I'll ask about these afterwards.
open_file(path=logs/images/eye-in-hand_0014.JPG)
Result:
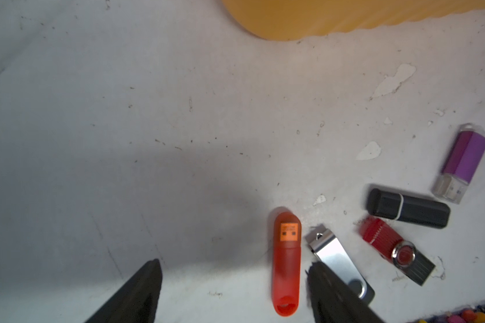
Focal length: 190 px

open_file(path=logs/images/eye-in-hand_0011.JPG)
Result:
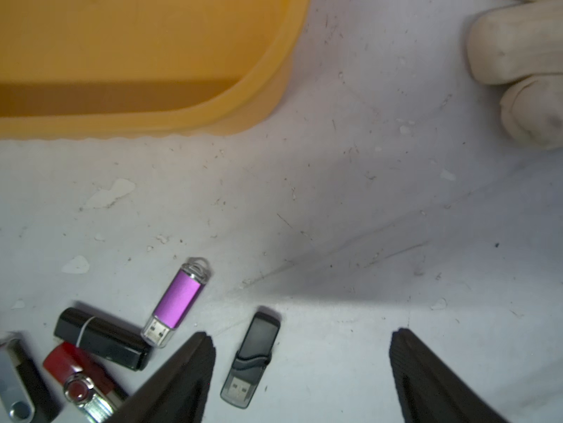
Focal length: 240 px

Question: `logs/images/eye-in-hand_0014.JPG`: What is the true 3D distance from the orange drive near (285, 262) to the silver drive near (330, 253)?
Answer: 0.033m

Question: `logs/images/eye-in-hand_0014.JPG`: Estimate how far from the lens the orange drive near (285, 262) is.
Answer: 0.122m

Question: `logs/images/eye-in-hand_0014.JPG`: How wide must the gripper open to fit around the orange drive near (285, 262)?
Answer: 0.017m

